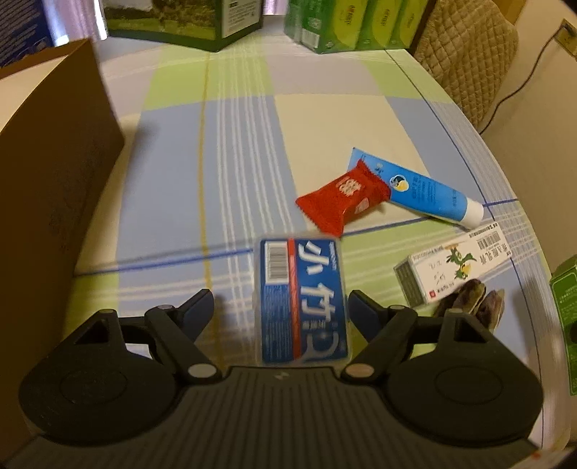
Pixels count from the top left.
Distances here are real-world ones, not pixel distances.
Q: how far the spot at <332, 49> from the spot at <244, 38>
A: About 13.5 centimeters.
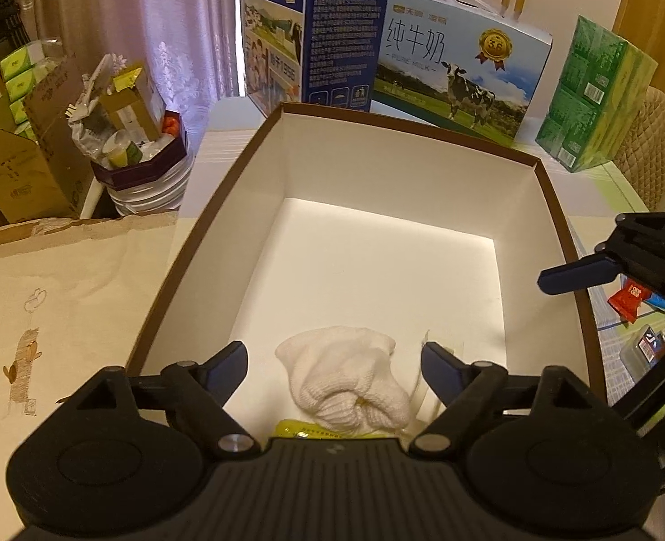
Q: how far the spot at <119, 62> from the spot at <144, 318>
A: About 116.4 centimeters.
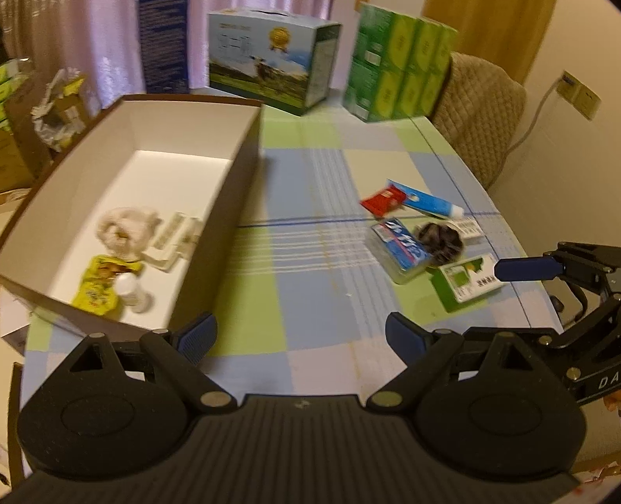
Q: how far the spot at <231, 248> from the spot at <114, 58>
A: About 148.1 centimeters.
